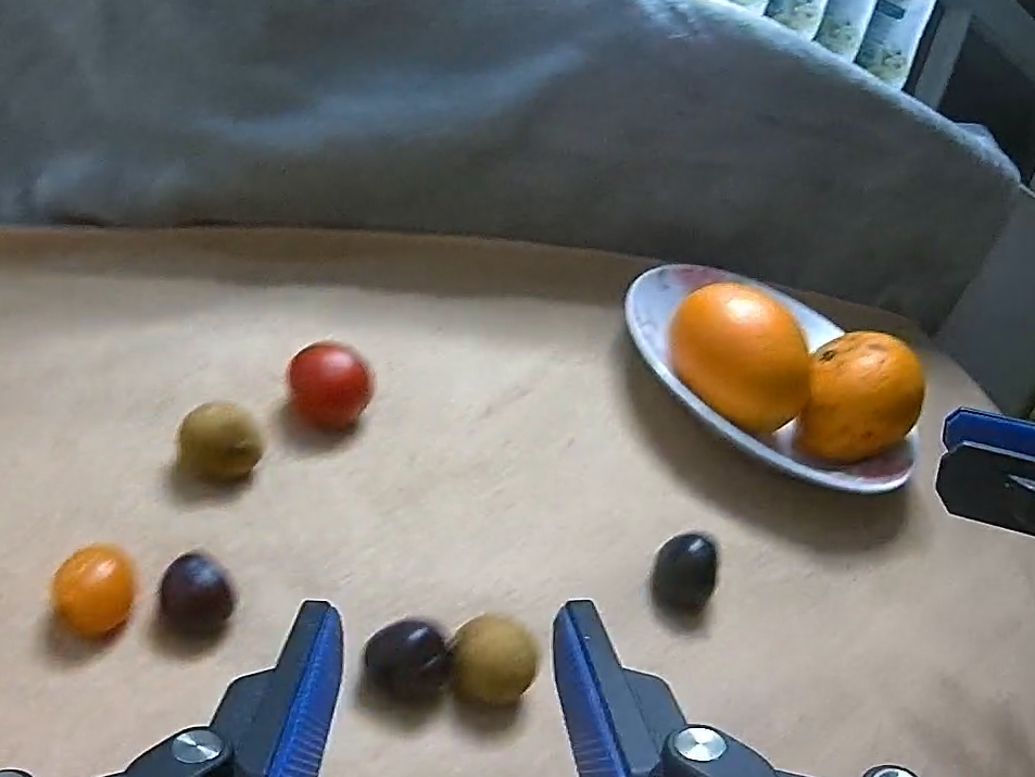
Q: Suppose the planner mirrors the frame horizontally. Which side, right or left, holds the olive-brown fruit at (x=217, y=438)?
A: right
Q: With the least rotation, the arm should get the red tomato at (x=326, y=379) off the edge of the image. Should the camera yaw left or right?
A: right
